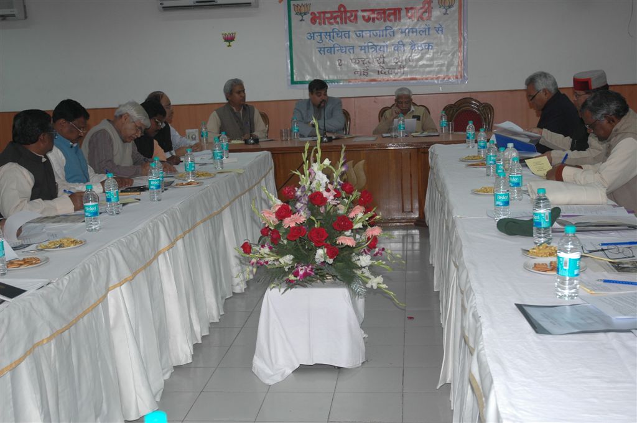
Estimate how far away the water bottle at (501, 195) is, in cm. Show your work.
Edges: (502, 170), (501, 219)
Physical size ~ 21.6 cm
Size in pixels = sqrt((502 - 501)**2 + (219 - 170)**2) = 49 px
Focal length ~ 640 px
Depth = focal length * physical size / size in pixels = 640 * 21.6 / 49 = 282.1 cm
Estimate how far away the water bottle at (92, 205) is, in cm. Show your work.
Edges: (89, 184), (93, 231)
Physical size ~ 21.5 cm
Size in pixels = sqrt((93 - 89)**2 + (231 - 184)**2) = 47 px
Depth = focal length * physical size / size in pixels = 640 * 21.5 / 47 = 292.8 cm
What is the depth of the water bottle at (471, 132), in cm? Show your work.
Edges: (470, 120), (470, 148)
Physical size ~ 24.5 cm
Size in pixels = 148 - 120 = 28 px
Depth = focal length * physical size / size in pixels = 640 * 24.5 / 28 = 560.0 cm
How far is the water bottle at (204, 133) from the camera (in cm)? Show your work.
Edges: (204, 121), (204, 144)
Physical size ~ 23.2 cm
Size in pixels = 144 - 121 = 23 px
Depth = focal length * physical size / size in pixels = 640 * 23.2 / 23 = 645.6 cm
